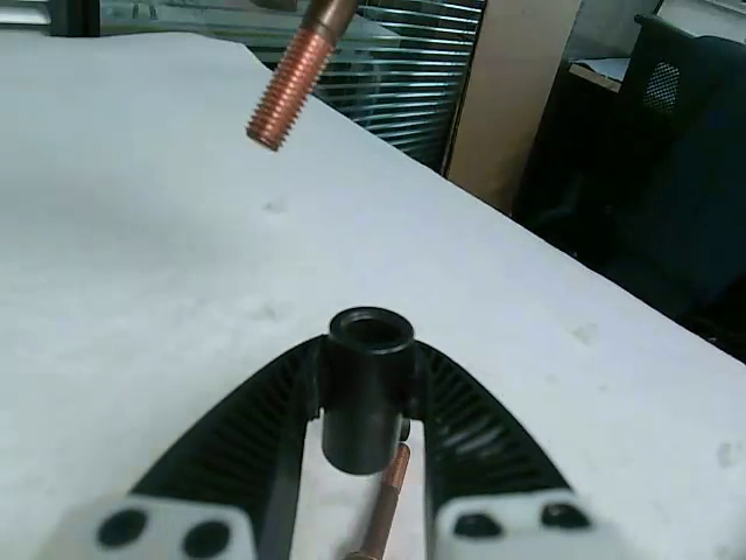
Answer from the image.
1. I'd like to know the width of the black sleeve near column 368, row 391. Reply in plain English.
Somewhere near 2.2 centimetres.
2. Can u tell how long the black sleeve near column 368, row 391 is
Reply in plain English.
4.4 centimetres, roughly.
